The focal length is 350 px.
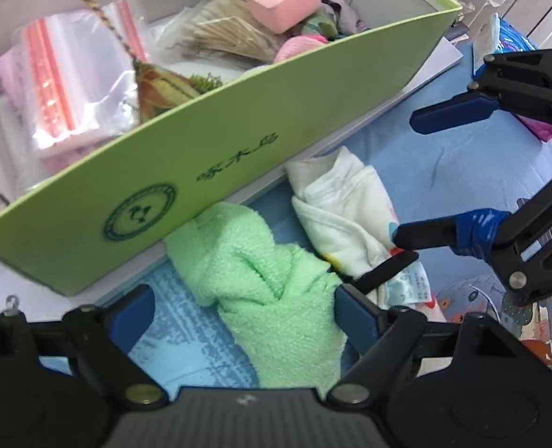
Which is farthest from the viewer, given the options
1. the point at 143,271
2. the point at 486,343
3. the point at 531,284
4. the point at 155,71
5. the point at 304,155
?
the point at 304,155

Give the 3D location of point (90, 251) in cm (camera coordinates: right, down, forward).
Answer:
(-7.2, 1.2, 12.5)

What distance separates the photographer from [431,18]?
15.7 centimetres

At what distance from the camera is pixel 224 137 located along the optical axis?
5.02 inches

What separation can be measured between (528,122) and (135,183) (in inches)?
15.98

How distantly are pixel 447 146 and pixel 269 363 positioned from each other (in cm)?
22.6

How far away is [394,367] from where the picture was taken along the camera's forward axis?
72 millimetres

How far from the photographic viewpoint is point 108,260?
144 millimetres

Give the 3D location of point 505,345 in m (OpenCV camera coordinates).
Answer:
(0.062, 0.033, 0.076)

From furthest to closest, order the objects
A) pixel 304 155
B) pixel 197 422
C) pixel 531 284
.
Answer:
pixel 304 155 > pixel 531 284 > pixel 197 422

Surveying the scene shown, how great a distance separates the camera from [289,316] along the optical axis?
145 millimetres

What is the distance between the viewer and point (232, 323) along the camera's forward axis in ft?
0.494

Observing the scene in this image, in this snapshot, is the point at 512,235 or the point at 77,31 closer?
the point at 512,235

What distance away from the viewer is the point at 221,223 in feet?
0.534

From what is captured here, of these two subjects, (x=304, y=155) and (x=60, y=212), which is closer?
(x=60, y=212)

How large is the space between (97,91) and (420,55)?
0.197m

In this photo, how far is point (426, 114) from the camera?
0.197 metres

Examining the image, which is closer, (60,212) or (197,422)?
(197,422)

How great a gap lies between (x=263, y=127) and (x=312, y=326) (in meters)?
0.086

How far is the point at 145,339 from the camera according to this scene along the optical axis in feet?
0.542

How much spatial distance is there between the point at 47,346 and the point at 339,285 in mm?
112

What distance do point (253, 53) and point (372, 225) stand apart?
12.8cm

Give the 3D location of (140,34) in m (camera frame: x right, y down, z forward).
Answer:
(-0.072, -0.102, 0.161)
